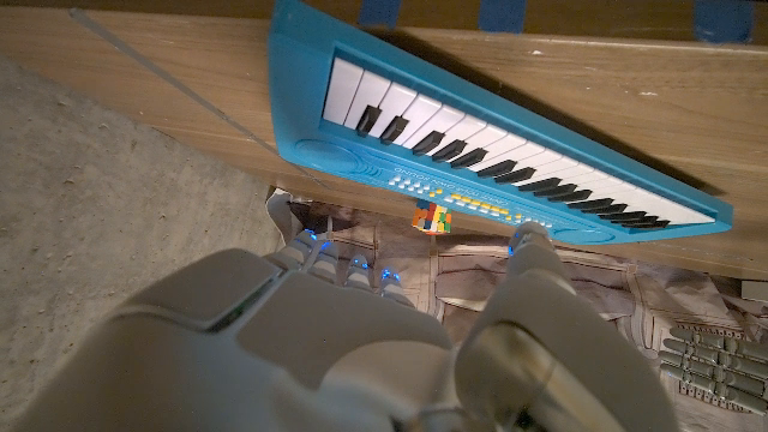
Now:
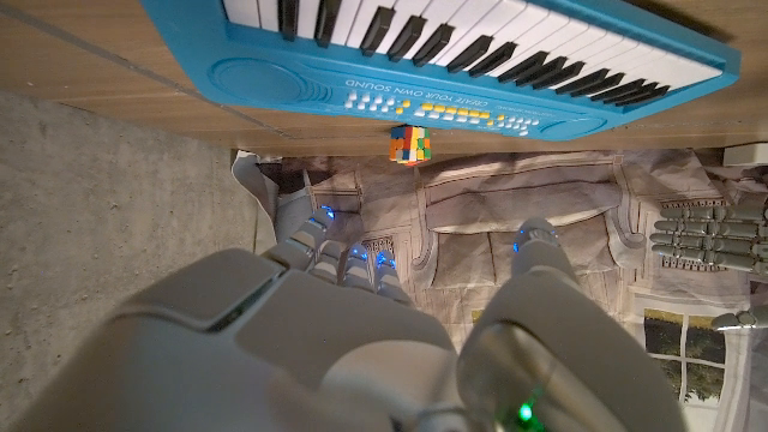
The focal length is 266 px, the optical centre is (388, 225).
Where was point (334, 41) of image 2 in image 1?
[394, 142]
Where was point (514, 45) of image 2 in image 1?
[533, 169]
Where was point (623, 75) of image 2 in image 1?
[626, 205]
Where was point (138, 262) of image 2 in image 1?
[165, 270]
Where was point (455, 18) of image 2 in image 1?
[489, 147]
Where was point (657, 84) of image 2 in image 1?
[657, 218]
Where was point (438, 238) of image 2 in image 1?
[445, 308]
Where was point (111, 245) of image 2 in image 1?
[148, 250]
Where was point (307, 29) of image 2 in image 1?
[377, 131]
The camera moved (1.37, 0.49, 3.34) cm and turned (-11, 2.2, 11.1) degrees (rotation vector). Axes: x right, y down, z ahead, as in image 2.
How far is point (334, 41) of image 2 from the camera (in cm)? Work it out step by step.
Same point in image 1: (394, 142)
Lens distortion: small, but non-square pixels can throw off triangulation
Estimated depth: about 16.3 cm
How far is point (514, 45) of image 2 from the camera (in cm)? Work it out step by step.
Same point in image 1: (533, 169)
Lens distortion: small, but non-square pixels can throw off triangulation
Estimated depth: about 17.1 cm
